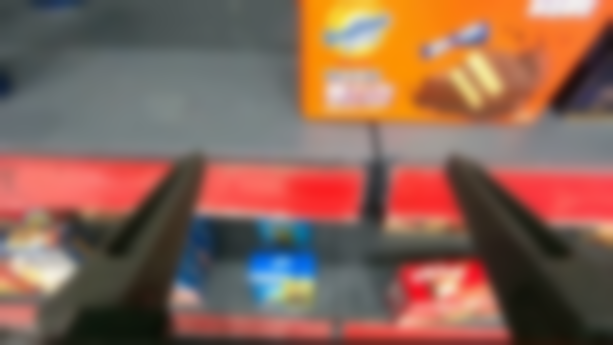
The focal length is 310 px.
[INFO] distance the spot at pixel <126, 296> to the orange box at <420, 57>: 211 mm
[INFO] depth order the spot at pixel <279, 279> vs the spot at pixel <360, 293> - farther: the spot at pixel <360, 293>
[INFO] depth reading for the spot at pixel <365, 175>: 230 mm
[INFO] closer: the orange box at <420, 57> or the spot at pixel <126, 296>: the spot at pixel <126, 296>
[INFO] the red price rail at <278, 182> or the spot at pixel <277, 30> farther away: the spot at pixel <277, 30>
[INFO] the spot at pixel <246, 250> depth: 623 mm
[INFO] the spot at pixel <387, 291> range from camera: 563 mm
